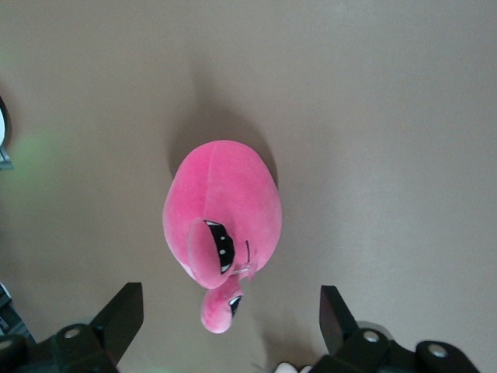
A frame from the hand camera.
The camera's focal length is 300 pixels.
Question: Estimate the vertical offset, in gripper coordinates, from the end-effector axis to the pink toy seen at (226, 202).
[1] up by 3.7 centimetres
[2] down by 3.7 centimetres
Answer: [1]

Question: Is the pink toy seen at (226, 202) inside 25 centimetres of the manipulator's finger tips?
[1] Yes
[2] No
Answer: [1]

